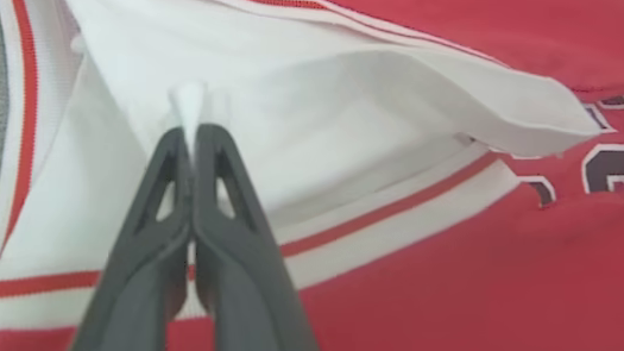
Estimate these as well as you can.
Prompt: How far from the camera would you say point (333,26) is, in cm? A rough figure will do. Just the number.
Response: 20

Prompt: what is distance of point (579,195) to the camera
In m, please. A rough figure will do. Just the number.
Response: 0.23

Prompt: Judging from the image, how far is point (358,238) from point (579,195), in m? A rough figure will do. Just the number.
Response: 0.10

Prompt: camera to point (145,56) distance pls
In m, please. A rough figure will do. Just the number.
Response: 0.15

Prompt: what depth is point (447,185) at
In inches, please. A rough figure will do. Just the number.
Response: 8

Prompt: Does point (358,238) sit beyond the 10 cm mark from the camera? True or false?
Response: True

